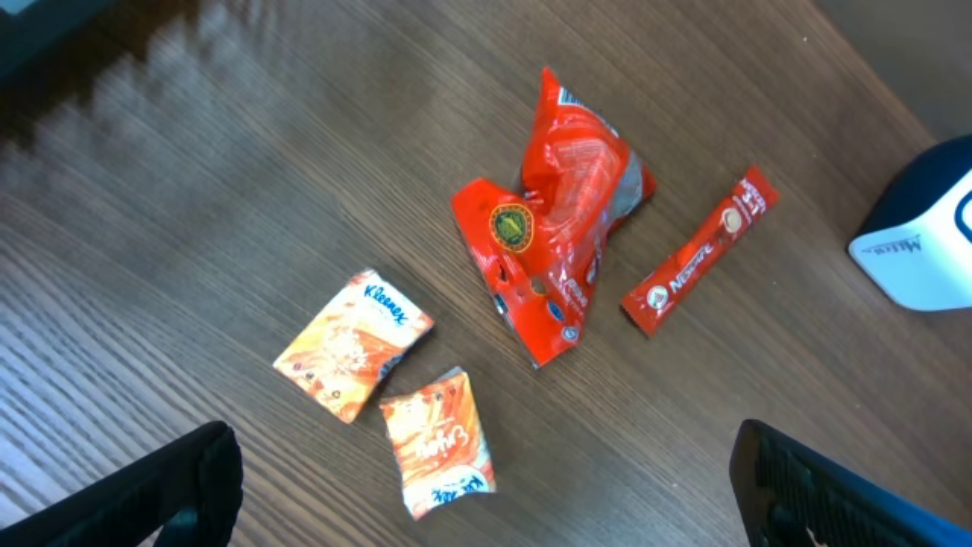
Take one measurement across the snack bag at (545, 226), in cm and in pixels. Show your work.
Real size ≈ 11.7 cm
Opposite edges: (495, 298), (614, 131)
Size in the image = sqrt((614 - 495)^2 + (298 - 131)^2) = 205 px
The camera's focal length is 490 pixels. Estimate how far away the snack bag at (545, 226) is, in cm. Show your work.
Depth = focal length * real size / size in the image = 490 * 11.7 / 205 = 28.0 cm
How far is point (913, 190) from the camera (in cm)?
36.8
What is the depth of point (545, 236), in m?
0.26
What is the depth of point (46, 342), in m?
0.25
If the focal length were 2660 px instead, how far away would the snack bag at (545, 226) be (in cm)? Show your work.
Depth = focal length * real size / size in the image = 2660 * 11.7 / 205 = 151.8 cm
